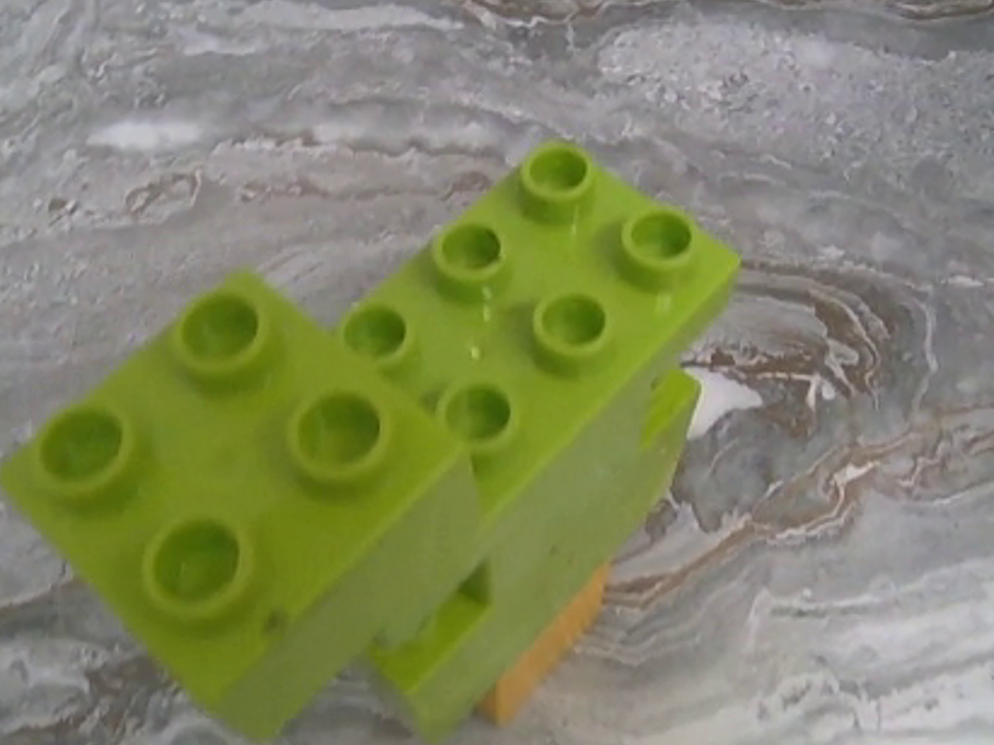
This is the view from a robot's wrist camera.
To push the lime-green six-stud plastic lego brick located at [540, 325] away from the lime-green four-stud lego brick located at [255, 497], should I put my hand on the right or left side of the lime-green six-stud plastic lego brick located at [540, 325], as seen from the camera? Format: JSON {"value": "left"}
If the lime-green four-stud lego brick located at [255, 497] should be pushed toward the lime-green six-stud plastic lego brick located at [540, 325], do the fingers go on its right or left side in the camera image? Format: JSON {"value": "left"}
